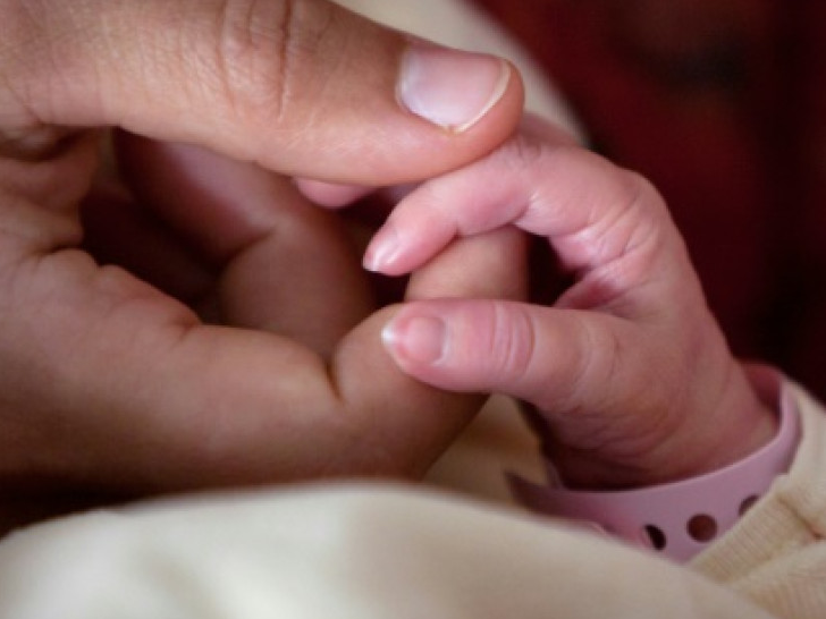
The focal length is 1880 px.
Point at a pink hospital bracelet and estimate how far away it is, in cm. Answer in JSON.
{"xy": [684, 498], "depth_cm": 24.8}
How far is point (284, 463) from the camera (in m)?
0.23
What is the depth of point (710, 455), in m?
0.25
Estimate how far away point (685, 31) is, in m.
0.33
